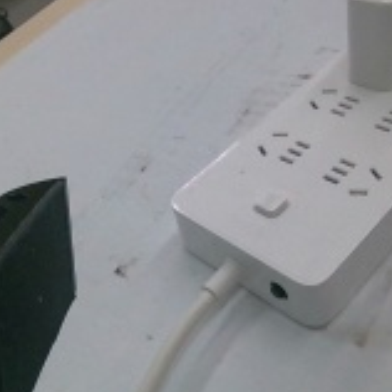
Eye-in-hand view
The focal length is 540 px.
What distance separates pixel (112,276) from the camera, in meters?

The depth is 0.267 m.

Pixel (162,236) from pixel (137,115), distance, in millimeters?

115 mm

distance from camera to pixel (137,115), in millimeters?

I'd estimate 364 mm.

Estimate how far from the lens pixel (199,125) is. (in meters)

The camera is 0.341 m from pixel (199,125).

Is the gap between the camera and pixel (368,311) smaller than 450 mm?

yes

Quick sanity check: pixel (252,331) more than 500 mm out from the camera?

no

